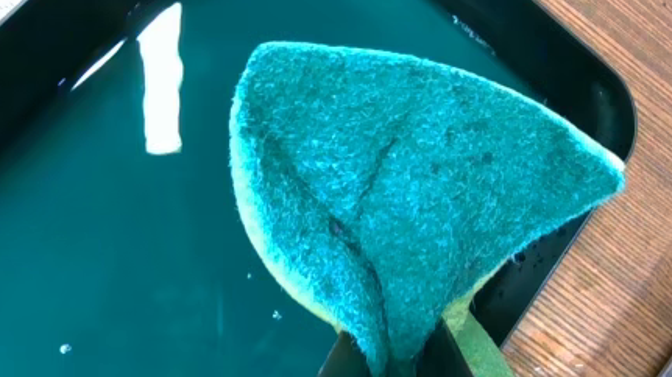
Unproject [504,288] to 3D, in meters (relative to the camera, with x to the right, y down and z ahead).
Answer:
(0.064, 0.038, 0.187)

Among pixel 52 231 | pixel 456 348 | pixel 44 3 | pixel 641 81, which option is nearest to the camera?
pixel 456 348

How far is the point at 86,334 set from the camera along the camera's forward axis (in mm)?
196

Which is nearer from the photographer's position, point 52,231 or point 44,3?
point 44,3

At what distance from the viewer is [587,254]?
0.709 feet

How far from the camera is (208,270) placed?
201 millimetres

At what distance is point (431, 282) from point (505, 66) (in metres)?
0.154

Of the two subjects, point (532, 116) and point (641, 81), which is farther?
point (641, 81)

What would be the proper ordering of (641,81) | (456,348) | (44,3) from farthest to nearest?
(641,81) > (44,3) > (456,348)

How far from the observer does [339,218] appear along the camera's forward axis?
0.301 feet

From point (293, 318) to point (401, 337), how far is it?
125 mm

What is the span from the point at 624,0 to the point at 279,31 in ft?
0.539

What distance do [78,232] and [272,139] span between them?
0.133 m

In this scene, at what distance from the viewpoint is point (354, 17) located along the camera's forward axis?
209 millimetres

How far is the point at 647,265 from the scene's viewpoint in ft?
0.716

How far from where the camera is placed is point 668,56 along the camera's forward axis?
0.225 meters

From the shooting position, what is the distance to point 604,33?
222mm

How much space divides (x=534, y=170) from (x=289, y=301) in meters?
0.132

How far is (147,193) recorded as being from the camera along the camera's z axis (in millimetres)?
200

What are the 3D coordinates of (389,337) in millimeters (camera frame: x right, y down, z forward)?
(9, 24, 83)

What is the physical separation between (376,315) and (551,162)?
44 millimetres

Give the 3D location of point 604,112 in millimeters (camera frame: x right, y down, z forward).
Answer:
(105, -29, 185)

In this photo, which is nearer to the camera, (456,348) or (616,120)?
(456,348)
